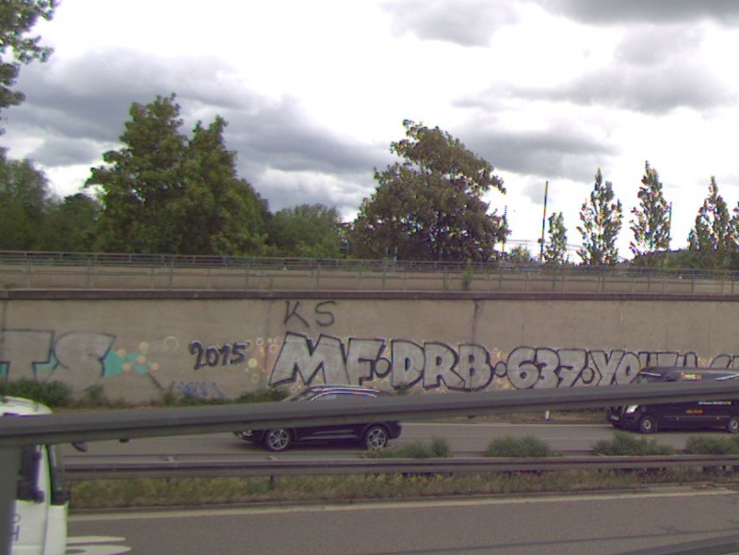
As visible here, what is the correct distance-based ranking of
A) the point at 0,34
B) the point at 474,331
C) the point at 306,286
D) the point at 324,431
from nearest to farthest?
the point at 324,431
the point at 306,286
the point at 474,331
the point at 0,34

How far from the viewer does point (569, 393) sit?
38.0 m

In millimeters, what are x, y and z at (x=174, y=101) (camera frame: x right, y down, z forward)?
(-8282, -7419, 43485)

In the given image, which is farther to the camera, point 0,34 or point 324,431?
point 0,34

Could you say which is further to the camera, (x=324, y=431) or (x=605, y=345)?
(x=605, y=345)

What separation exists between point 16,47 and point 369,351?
2282 cm

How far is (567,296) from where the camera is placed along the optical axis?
38.6 m

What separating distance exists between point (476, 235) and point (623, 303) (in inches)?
416

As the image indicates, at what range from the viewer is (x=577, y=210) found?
59.8 meters

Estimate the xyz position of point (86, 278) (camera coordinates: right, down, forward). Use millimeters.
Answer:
(-10558, 36, 38687)

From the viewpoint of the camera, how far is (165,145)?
142 ft

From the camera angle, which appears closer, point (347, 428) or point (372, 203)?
point (347, 428)

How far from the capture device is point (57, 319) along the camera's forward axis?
3221cm

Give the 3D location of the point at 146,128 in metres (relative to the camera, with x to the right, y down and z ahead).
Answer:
(-9.28, -6.17, 42.88)

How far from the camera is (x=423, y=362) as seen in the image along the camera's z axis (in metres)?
36.2

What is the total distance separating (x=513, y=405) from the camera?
118 ft

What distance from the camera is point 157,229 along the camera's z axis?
4225cm

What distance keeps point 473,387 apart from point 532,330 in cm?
345

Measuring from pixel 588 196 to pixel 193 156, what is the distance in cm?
2838

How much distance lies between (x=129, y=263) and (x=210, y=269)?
3030 millimetres

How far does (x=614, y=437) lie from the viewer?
73.6 ft

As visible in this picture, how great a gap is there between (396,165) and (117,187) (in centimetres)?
1329

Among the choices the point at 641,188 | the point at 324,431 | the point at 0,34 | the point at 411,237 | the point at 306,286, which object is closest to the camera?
the point at 324,431
